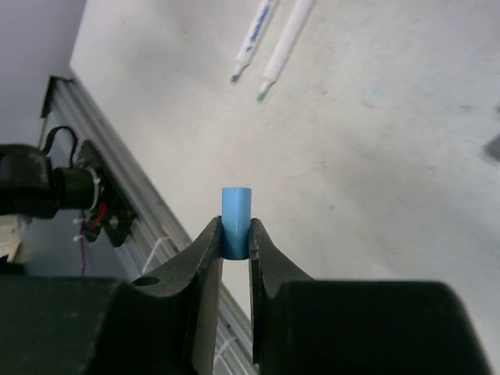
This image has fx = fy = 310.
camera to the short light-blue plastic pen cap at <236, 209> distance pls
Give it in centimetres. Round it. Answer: 13
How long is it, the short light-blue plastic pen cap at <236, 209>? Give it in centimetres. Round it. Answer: 3
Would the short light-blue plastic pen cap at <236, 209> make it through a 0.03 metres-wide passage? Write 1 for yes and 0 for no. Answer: 1
